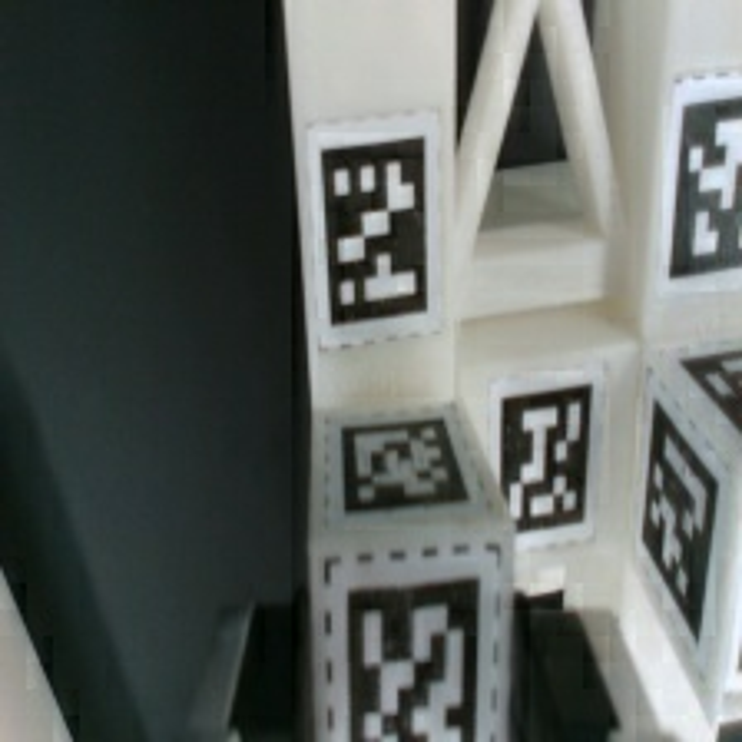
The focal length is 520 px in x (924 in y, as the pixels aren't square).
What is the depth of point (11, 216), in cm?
19.6
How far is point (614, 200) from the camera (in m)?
0.117
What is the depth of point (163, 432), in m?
0.219
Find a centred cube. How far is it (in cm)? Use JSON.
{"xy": [412, 538], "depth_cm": 7.4}
